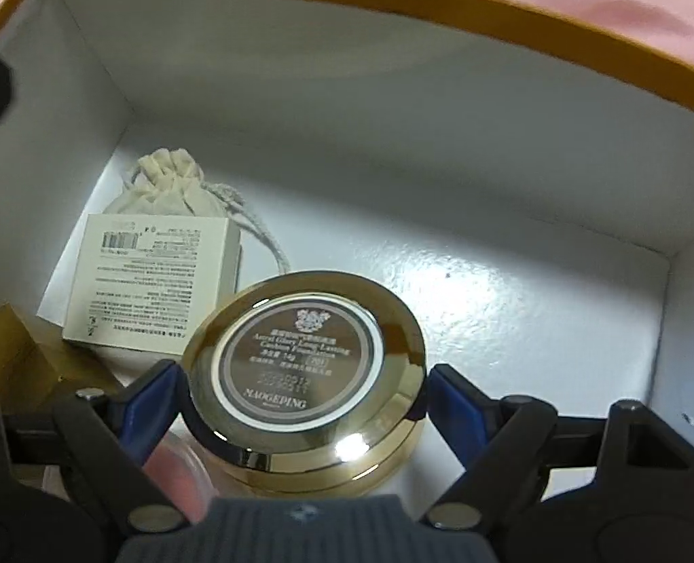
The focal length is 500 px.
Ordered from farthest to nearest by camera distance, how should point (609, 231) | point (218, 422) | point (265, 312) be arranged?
point (609, 231), point (265, 312), point (218, 422)

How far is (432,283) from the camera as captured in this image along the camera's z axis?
0.709 feet

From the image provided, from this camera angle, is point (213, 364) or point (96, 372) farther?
point (96, 372)

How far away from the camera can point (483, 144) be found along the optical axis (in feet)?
0.619

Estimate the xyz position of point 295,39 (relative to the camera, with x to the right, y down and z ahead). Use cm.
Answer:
(-1.7, -8.5, 16.4)

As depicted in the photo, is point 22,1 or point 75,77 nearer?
point 22,1

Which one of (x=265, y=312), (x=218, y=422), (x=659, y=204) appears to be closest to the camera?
(x=218, y=422)

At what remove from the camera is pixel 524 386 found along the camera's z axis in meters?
0.202

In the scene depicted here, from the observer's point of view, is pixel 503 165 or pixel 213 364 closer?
pixel 213 364

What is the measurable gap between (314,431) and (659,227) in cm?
17.4

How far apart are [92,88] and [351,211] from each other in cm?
13.8

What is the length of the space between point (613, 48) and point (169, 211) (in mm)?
176

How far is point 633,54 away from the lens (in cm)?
12.0

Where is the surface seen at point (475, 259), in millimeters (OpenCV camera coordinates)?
(56, -9, 218)

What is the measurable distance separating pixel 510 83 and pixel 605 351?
12.5 centimetres

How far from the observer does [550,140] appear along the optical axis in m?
0.171

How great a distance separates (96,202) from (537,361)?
22.0cm

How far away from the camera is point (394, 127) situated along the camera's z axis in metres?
0.199

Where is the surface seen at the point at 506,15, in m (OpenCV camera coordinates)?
(0.047, -0.075, 0.127)

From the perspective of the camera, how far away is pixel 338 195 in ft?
0.752

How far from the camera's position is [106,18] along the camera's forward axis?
6.82 inches

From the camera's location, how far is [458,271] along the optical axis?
217 mm

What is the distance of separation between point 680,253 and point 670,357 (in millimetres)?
49
